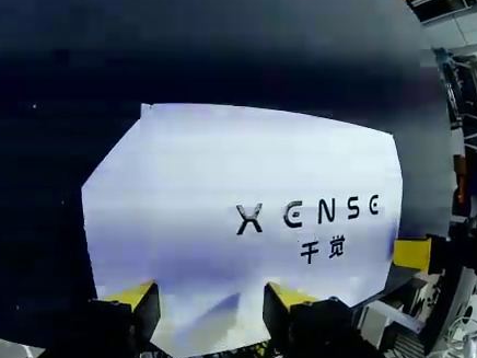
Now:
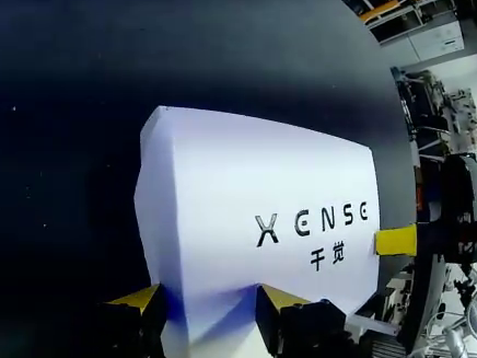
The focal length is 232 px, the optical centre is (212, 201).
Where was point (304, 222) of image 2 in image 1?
[296, 214]
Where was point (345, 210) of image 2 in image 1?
[349, 203]
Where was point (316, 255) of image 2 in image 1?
[308, 248]
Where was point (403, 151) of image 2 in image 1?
[439, 140]
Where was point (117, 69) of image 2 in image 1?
[126, 67]
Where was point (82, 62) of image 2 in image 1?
[94, 64]
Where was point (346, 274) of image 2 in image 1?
[345, 269]
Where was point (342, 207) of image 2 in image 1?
[347, 200]
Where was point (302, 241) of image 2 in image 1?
[292, 232]
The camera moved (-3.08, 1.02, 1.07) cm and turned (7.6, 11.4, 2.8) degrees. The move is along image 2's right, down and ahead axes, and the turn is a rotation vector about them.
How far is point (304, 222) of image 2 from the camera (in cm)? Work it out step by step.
In image 1: (296, 214)
Lens distortion: too large to triangulate
Estimated depth ≈ 12.2 cm
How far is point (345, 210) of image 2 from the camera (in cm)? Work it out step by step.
In image 1: (349, 203)
Lens distortion: too large to triangulate
Estimated depth ≈ 14.3 cm
